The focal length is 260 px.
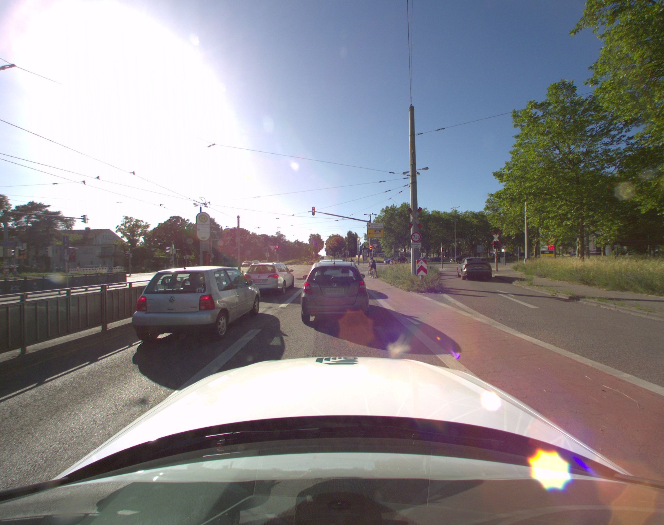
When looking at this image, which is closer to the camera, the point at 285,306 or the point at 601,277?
the point at 285,306

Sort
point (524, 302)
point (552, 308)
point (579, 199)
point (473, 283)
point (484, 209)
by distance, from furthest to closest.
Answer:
point (484, 209) > point (579, 199) > point (473, 283) > point (524, 302) > point (552, 308)

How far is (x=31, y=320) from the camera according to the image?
4.30 m

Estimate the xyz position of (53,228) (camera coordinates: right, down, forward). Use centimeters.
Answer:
(-6350, -779, 5899)

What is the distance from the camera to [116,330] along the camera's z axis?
18.3ft

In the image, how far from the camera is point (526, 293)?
1121 cm

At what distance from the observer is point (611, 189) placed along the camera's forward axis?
17.0m

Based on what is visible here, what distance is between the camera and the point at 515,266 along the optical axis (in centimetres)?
2429

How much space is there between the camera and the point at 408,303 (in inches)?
350

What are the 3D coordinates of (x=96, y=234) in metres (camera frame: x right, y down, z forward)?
(-70.99, -8.44, 77.63)

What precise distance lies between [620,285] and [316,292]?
1265cm

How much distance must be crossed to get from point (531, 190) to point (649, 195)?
31.4 feet

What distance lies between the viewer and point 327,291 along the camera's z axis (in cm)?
609

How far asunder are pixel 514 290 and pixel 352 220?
64.1 feet

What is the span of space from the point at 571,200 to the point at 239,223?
1001 inches

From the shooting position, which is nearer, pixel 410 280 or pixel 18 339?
pixel 18 339

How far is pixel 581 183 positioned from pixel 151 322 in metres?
26.0

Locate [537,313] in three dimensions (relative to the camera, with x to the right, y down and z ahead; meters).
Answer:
(5.74, 1.40, 7.16)

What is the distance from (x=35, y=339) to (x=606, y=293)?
16.3 metres

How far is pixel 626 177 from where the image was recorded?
19.4 metres

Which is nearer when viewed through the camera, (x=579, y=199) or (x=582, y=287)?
(x=582, y=287)

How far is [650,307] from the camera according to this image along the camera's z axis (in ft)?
23.3

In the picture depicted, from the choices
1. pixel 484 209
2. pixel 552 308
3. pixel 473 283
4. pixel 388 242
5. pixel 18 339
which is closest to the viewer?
pixel 18 339
